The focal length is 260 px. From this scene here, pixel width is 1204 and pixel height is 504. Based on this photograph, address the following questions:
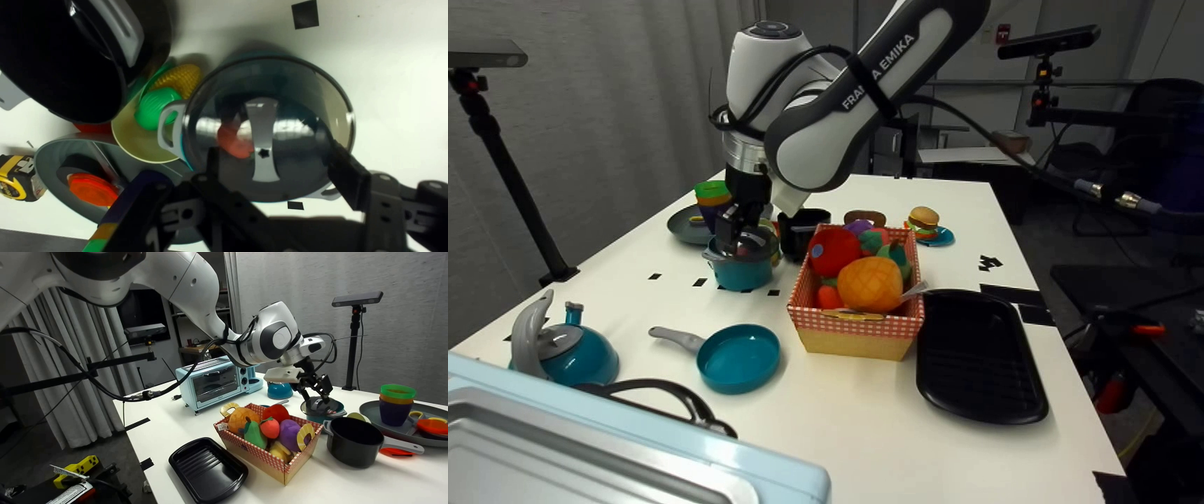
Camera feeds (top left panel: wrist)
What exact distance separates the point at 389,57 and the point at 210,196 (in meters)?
0.194

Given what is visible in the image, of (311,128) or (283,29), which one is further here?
(283,29)

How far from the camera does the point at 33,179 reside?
0.382 meters

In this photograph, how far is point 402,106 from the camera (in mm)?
233

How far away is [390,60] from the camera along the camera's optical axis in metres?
0.210

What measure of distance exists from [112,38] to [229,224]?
0.117 m

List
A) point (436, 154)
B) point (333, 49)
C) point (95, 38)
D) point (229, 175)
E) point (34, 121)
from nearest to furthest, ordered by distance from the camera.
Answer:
1. point (229, 175)
2. point (333, 49)
3. point (95, 38)
4. point (436, 154)
5. point (34, 121)

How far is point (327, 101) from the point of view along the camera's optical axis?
0.498 feet

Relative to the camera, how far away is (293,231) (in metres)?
0.088

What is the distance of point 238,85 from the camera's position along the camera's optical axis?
15.6cm

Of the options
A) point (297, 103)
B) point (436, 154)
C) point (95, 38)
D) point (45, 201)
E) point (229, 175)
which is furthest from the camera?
point (45, 201)

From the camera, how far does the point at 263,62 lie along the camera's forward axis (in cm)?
14.7

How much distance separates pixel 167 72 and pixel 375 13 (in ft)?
0.564

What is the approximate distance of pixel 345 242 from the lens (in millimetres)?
85

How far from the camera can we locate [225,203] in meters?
0.095

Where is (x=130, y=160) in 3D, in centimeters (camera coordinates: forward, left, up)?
(33.6, 12.4, -4.5)

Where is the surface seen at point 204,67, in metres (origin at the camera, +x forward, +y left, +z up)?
(0.246, 0.019, 0.056)

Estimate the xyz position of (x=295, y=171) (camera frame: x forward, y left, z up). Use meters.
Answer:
(0.177, -0.048, -0.031)

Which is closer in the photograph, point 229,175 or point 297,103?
point 297,103

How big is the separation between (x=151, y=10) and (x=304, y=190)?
0.165 metres

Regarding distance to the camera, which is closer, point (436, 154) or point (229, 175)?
point (229, 175)

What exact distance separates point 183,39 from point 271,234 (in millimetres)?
197

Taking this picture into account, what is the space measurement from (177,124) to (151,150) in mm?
63
